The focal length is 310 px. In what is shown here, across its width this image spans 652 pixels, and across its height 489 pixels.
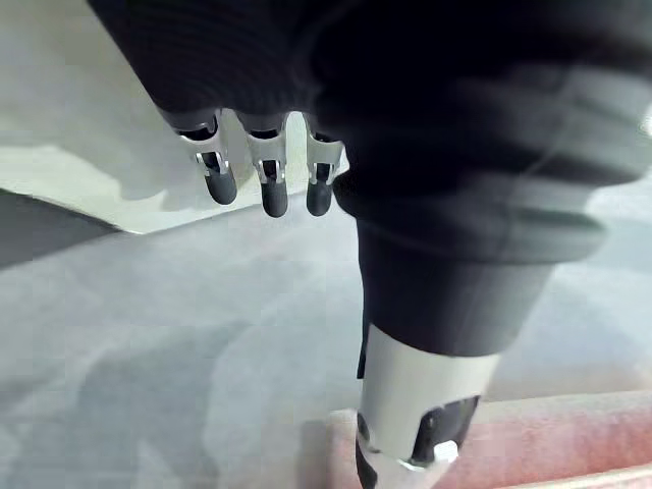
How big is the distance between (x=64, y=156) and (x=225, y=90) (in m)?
0.103

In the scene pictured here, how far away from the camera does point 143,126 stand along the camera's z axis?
122mm

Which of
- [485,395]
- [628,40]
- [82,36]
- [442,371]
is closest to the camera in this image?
[628,40]

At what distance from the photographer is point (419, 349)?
0.061 meters

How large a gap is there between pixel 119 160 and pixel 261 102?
0.099 m

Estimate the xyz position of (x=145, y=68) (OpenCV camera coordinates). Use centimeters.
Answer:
(-4.3, -4.3, 7.0)

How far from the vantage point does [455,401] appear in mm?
70

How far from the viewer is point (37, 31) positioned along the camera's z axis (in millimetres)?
80

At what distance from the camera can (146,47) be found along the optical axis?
0.064m

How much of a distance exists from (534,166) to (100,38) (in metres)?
0.115

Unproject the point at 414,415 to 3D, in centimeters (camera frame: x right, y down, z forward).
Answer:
(2.7, 5.4, 10.4)

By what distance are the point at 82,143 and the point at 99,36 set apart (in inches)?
2.09

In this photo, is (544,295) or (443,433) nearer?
(443,433)

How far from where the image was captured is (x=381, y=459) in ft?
0.391

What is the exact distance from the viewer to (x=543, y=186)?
4.9 centimetres

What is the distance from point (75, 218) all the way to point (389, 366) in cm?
23.0

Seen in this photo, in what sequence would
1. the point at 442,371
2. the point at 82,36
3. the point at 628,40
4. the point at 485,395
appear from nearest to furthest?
the point at 628,40 → the point at 442,371 → the point at 82,36 → the point at 485,395

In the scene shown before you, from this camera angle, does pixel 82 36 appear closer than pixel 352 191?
No

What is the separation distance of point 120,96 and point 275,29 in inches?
3.32

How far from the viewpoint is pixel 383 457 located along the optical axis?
0.118 meters

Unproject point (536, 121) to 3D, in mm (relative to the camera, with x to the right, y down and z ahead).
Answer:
(31, -20, 47)

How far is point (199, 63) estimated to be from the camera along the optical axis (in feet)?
0.211

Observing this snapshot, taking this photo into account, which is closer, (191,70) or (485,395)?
(191,70)
